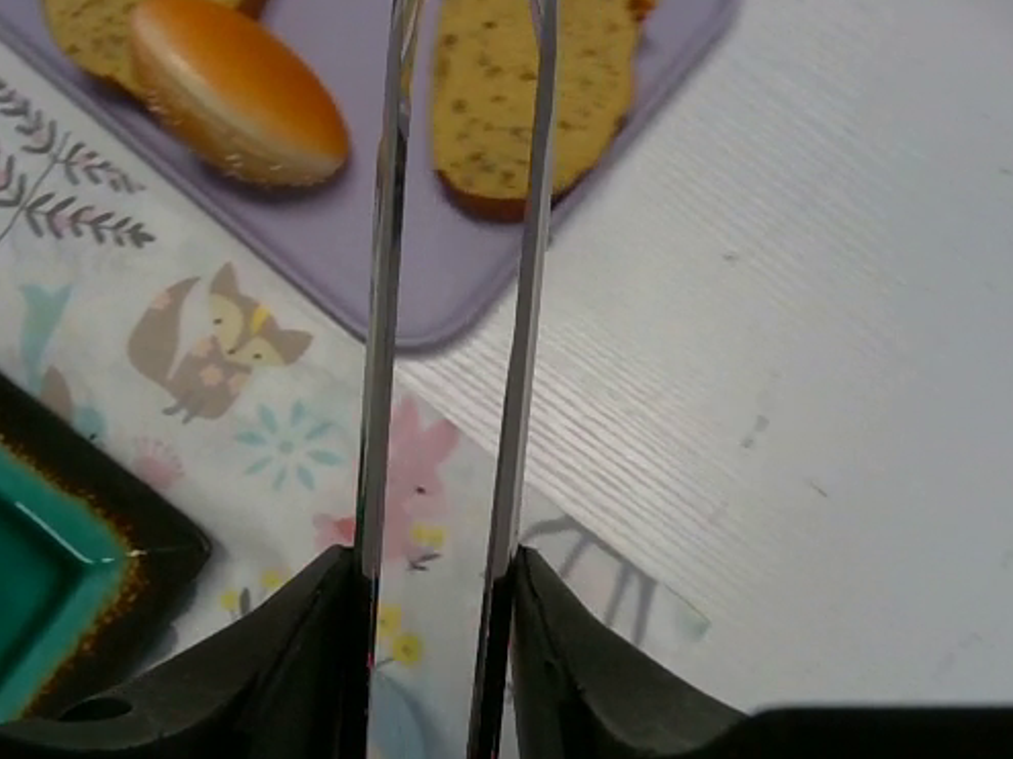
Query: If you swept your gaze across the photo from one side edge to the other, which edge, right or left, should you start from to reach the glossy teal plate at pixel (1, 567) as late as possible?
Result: right
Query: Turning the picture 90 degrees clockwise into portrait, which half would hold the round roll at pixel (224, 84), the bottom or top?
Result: top
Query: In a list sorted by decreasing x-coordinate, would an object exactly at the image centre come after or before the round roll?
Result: before
